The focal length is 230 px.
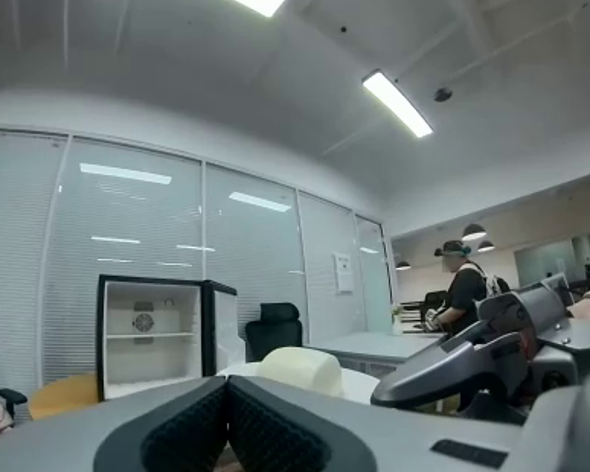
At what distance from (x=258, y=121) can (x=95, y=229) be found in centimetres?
205.5

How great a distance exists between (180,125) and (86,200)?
1066 mm

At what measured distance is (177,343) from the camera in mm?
855

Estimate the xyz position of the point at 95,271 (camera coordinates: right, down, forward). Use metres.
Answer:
(-1.144, 0.184, 0.994)

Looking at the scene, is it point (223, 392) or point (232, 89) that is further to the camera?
point (232, 89)

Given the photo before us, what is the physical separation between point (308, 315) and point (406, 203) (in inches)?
109.54

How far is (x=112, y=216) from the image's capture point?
1.161 meters

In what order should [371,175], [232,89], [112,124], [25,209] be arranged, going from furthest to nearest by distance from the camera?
[371,175]
[232,89]
[112,124]
[25,209]

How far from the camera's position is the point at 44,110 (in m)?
0.963

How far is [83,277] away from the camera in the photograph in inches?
36.74

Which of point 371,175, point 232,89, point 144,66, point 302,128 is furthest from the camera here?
point 371,175

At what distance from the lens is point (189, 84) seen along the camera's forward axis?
1995mm

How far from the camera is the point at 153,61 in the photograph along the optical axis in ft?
5.813

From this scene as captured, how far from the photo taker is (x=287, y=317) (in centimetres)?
169.6

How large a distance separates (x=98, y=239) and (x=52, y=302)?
1.546 feet

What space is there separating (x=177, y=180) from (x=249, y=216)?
0.669 metres

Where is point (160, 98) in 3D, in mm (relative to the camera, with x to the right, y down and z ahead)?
(-1115, -1304, 1711)

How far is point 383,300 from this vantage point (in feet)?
10.711

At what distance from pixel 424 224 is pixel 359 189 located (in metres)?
1.162

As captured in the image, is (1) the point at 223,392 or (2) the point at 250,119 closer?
(1) the point at 223,392

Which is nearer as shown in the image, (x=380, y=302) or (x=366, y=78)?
(x=366, y=78)

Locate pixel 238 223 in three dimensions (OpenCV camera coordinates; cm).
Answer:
(-45.5, -11.3, 185.4)

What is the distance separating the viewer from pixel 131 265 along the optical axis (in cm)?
116.5
